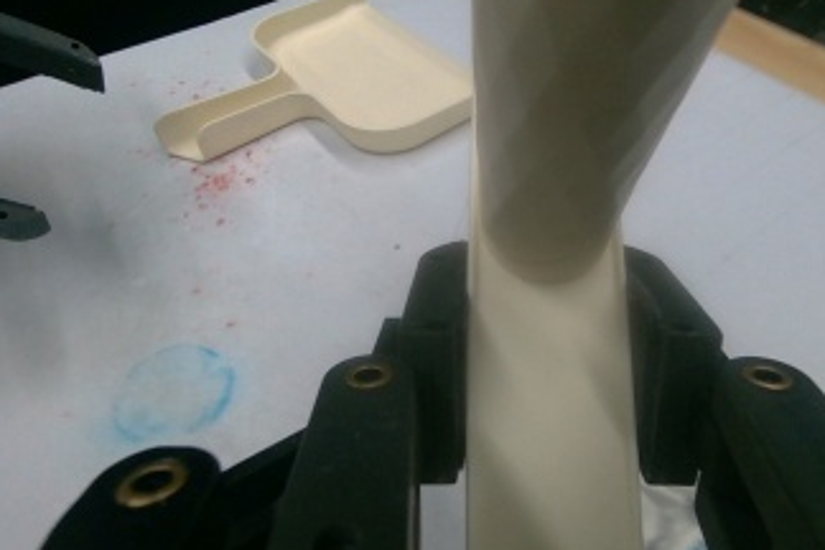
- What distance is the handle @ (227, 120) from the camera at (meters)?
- 0.313 meters
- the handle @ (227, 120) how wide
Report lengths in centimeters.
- 3.1 centimeters
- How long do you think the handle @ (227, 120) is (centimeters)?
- 8.3 centimeters
